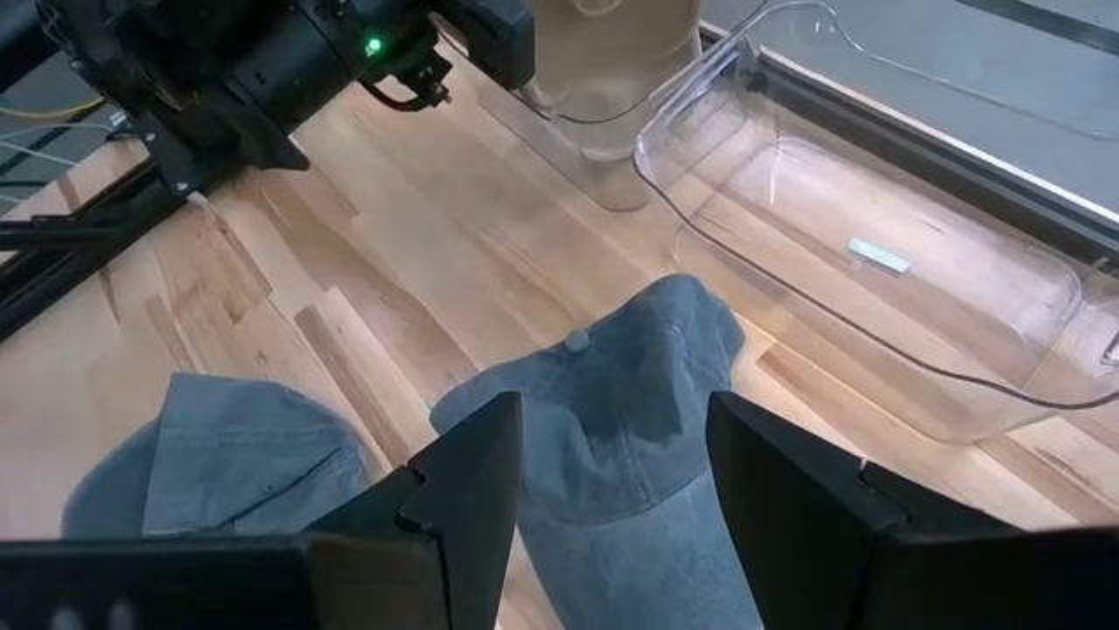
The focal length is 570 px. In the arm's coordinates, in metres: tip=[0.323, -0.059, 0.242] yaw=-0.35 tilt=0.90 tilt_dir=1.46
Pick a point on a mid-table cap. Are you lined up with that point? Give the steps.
Mid-table cap: at (632, 385)
Spot straight below the gripper: (712, 551)
Gap right in the picture ≈ -0.038 m
Gap up in the picture ≈ 0.097 m
Picture right, in the arm's axes = (cos(yaw), sin(yaw)) = (cos(-0.35), sin(-0.35)) = (0.939, -0.343)
Picture up, in the arm's axes = (-sin(yaw), cos(yaw)) = (0.343, 0.939)
Move = gap right · picture right + gap up · picture up = -0.038 · (0.939, -0.343) + 0.097 · (0.343, 0.939) = (-0.002, 0.104) m
Goal = tip + move = (0.323, -0.059) + (-0.002, 0.104) = (0.321, 0.045) m
Distance to move = √((-0.002)² + 0.104²) = 0.104 m
Lined up (within 0.02 m)? 0.104 ≥ 0.02, so no
